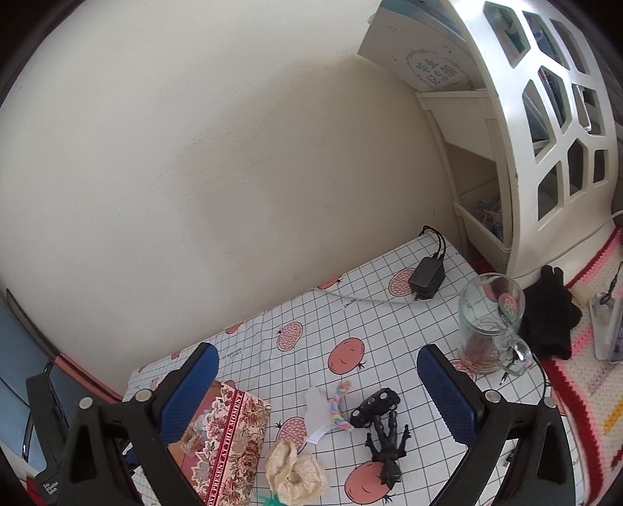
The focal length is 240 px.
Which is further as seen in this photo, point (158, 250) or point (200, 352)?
point (158, 250)

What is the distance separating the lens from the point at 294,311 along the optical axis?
543 mm

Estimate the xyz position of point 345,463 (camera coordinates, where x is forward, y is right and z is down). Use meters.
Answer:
(0.254, 0.043, 0.267)

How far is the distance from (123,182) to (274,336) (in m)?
0.538

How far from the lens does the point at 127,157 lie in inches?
15.23

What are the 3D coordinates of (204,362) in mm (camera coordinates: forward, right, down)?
(92, -48, 40)

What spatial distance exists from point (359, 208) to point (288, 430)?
465 millimetres

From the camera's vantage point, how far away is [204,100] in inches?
13.84

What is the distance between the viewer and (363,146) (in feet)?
1.406

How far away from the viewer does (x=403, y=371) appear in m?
0.319

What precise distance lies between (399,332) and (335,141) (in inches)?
14.74

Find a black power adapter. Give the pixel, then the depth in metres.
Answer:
[426, 276], 0.372 metres

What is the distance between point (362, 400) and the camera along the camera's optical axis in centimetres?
31.9

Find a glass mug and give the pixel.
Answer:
[489,323]

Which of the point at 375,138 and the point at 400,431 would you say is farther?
the point at 375,138

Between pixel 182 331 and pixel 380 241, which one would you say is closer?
pixel 380 241

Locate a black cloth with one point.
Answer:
[551, 315]

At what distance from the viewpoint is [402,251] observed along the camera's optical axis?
501 mm

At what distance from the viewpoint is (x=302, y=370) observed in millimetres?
416

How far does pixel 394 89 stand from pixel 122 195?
0.671 metres
